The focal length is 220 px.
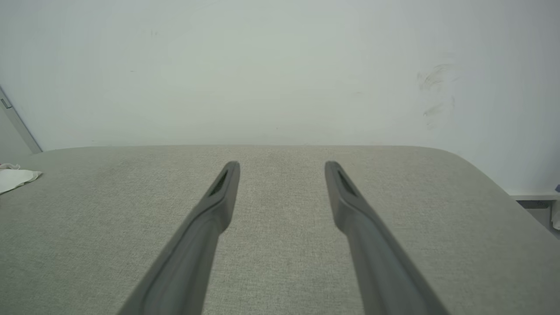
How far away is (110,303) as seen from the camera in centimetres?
20.5

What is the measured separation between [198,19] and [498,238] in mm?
722

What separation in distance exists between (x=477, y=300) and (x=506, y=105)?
63.4cm

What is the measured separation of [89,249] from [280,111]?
514 mm

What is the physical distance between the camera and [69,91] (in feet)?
2.21

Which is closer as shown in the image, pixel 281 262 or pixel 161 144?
pixel 281 262

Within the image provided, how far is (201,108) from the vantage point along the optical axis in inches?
25.77

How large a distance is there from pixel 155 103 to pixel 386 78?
680 mm

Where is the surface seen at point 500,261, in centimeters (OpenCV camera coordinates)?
(25.0, 12.1, 22.6)

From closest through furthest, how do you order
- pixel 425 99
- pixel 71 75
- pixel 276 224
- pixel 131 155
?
pixel 276 224 → pixel 131 155 → pixel 425 99 → pixel 71 75

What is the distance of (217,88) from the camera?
620 millimetres

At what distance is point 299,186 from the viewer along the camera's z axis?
34.4cm

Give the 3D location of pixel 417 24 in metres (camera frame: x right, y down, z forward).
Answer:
(0.332, -0.313, 0.499)

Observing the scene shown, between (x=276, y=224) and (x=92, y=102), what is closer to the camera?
(x=276, y=224)

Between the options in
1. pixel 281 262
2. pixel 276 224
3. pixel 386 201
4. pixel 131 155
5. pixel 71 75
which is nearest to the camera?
pixel 281 262

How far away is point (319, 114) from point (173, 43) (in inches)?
17.69

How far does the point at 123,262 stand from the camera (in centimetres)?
24.0

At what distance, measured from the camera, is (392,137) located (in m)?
0.64

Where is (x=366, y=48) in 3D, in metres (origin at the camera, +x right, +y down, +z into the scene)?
(0.221, -0.269, 0.535)

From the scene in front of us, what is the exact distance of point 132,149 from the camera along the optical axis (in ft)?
1.72

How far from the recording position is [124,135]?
0.74 m

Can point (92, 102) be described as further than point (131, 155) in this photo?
Yes

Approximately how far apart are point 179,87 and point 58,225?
454 mm
